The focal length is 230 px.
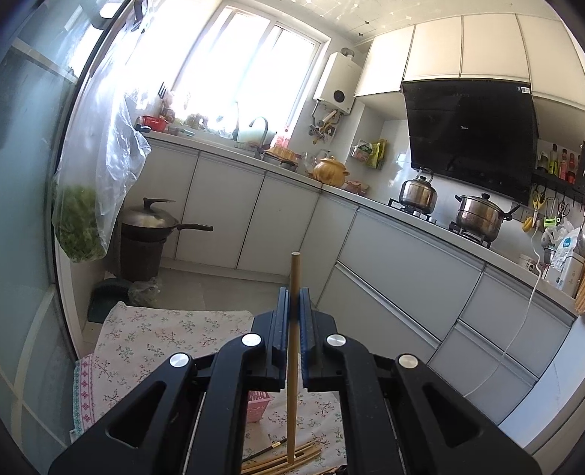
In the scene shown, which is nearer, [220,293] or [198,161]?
[198,161]

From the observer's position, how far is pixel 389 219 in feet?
3.251

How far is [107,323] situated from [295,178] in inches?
48.42

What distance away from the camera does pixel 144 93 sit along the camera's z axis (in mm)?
825

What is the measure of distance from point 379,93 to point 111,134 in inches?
65.69

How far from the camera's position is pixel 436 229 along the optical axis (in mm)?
755

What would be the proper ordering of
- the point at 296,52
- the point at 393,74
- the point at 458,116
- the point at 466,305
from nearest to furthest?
the point at 466,305 < the point at 458,116 < the point at 393,74 < the point at 296,52

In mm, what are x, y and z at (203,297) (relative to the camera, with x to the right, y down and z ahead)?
(-487, 331, 1175)

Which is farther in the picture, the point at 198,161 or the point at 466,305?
the point at 198,161

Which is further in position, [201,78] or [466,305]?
[201,78]

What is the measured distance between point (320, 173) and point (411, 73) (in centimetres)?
98.1

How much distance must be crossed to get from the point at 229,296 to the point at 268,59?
1.948 metres

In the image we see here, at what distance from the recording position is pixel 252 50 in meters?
1.505

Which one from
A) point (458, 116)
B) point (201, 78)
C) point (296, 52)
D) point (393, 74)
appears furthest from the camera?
point (296, 52)

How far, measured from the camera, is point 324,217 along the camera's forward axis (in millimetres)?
1428

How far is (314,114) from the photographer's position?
1.778 meters

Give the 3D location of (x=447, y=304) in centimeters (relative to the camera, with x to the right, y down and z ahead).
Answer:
(55.9, 24.2, 67.0)

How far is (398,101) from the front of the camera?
132.0 centimetres

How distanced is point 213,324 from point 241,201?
824 millimetres

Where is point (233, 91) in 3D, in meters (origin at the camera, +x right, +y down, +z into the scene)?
(-0.490, -1.202, 1.589)

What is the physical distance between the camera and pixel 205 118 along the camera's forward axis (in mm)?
1537

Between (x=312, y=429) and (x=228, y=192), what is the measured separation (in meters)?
1.178

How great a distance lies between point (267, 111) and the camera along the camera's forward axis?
5.746 feet
